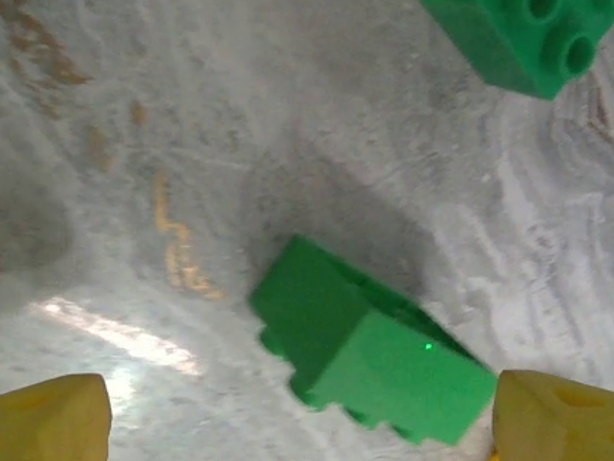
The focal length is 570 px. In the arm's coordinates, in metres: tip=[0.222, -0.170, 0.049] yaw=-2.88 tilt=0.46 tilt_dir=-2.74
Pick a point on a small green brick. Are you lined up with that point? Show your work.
Small green brick: at (377, 347)
Going straight down, the gripper lands at: (222, 291)
Offset right in the picture ~ 0.019 m
Offset up in the picture ~ 0.001 m
Picture right, in the arm's axes = (cos(yaw), sin(yaw)) = (cos(-2.88), sin(-2.88)) = (-0.966, -0.259)
Picture up, in the arm's axes = (-sin(yaw), cos(yaw)) = (0.259, -0.966)
Move = offset right * picture right + offset up * picture up = 0.019 * (-0.966, -0.259) + 0.001 * (0.259, -0.966) = (-0.018, -0.006) m
New position = tip + move = (0.222, -0.170) + (-0.018, -0.006) = (0.204, -0.176) m
Distance to move = sqrt((-0.018)**2 + (-0.006)**2) = 0.019 m
Lined up (within 0.02 m)? 0.019 < 0.02, so yes
